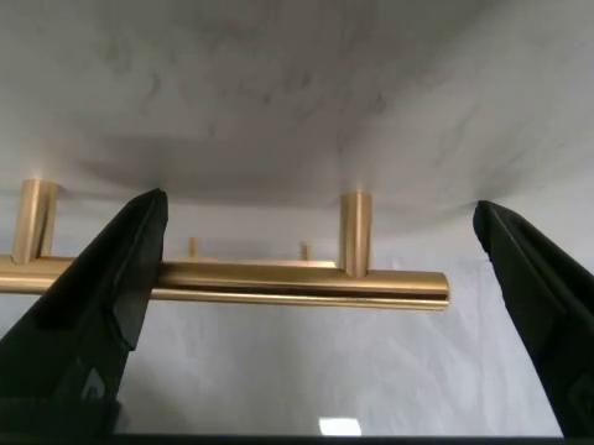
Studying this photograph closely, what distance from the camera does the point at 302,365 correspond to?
48.5cm

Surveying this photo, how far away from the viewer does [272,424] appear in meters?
0.480

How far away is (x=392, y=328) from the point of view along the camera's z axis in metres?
0.494

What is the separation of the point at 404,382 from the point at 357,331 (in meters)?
0.081

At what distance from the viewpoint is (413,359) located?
488mm

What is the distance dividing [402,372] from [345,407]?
7.9 centimetres

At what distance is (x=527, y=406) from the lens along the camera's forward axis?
0.479 meters

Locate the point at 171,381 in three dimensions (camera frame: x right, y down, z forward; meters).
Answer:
(-0.149, 0.189, 0.479)

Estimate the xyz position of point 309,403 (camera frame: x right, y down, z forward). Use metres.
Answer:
(0.016, 0.214, 0.478)

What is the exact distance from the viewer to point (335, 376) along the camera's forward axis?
1.587 feet

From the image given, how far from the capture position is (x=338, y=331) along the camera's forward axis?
0.492 meters

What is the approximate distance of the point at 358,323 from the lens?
494 mm

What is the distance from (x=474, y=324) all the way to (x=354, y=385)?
165 mm

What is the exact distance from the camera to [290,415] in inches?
18.73

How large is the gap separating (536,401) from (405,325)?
17.7 cm

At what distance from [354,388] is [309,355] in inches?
2.58

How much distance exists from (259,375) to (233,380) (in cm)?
3.1

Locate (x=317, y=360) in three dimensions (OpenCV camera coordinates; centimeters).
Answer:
(2.5, 16.6, 48.6)
